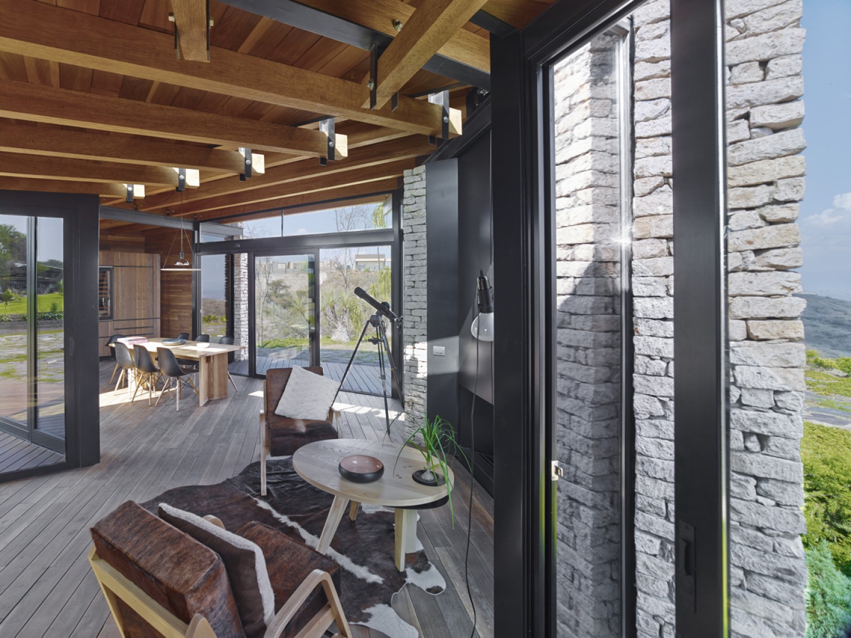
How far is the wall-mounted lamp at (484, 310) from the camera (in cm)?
195.6
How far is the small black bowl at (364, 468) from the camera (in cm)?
267.9
